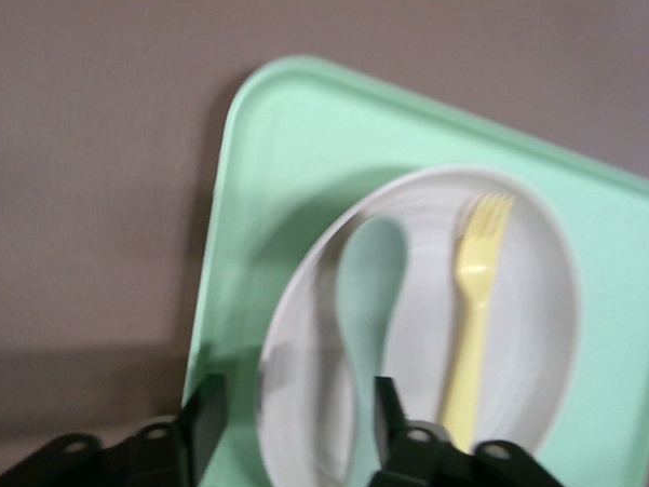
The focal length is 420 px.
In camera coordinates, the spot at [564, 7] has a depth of 25 cm.
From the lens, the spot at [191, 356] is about 17 cm away.
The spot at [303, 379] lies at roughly 20 cm from the camera.
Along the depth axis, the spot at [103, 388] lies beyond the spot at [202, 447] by 4 cm.
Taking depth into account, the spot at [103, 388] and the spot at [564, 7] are 31 cm apart.
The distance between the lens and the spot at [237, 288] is 18 cm.
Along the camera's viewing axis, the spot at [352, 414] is 21 cm out.
